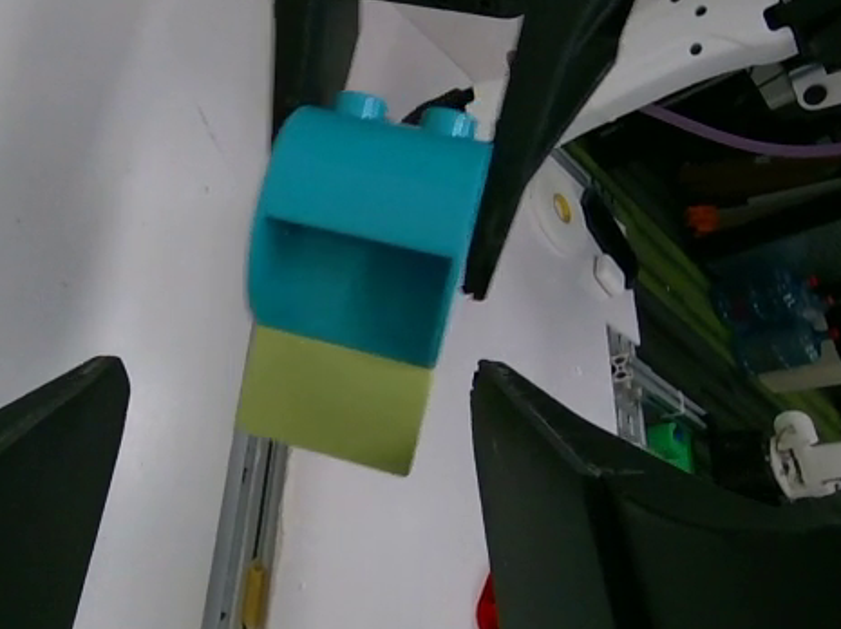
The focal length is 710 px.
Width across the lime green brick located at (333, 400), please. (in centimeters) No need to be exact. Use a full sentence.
The width of the lime green brick located at (333, 400) is 2 centimeters.
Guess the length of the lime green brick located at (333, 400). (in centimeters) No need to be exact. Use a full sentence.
The longest side of the lime green brick located at (333, 400) is approximately 3 centimeters.
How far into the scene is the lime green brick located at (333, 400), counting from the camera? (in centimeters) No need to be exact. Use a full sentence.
In this image, the depth of the lime green brick located at (333, 400) is roughly 12 centimeters.
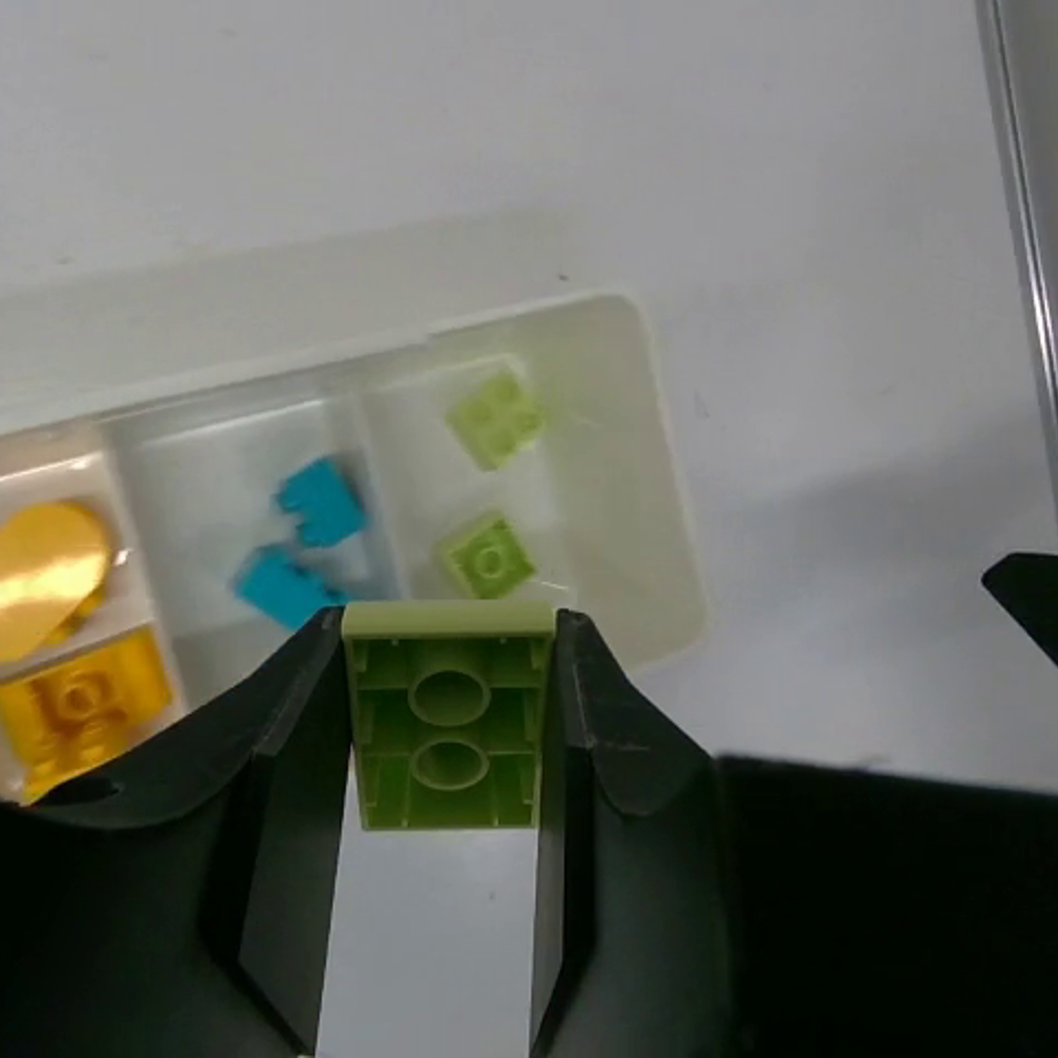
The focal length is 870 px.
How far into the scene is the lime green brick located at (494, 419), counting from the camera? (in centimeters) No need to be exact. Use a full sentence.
In this image, the depth of the lime green brick located at (494, 419) is roughly 38 centimeters.
